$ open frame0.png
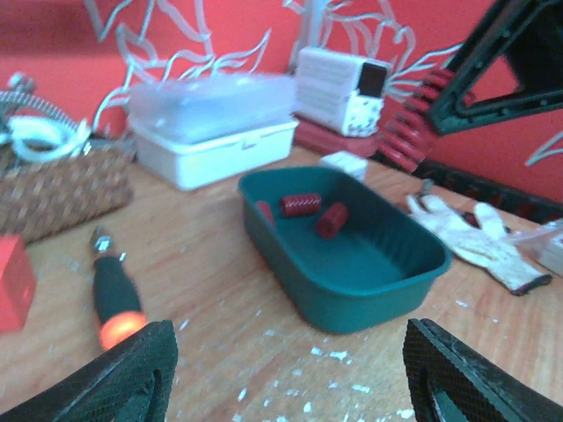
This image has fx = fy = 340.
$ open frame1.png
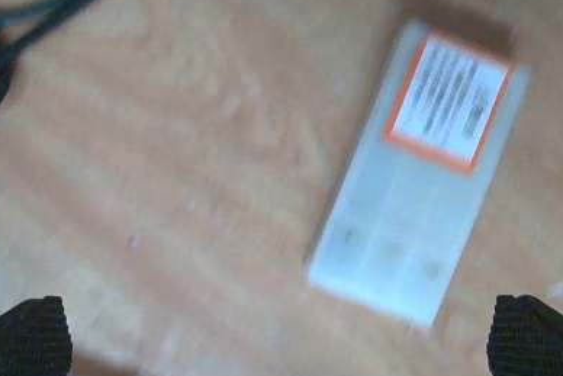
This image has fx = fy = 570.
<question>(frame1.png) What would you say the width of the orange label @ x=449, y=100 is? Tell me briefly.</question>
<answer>The real width of the orange label @ x=449, y=100 is roughly 0.034 m.</answer>
